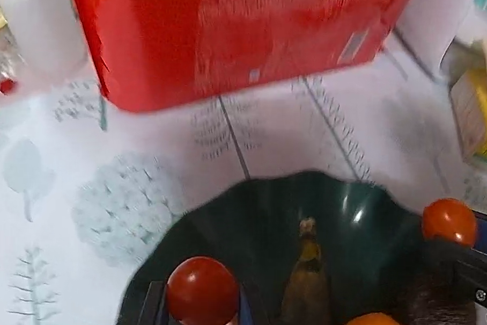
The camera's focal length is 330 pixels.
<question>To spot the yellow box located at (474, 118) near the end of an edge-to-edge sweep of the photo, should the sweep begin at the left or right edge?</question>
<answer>left</answer>
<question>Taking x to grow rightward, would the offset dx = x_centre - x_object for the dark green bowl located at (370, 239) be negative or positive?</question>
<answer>negative</answer>
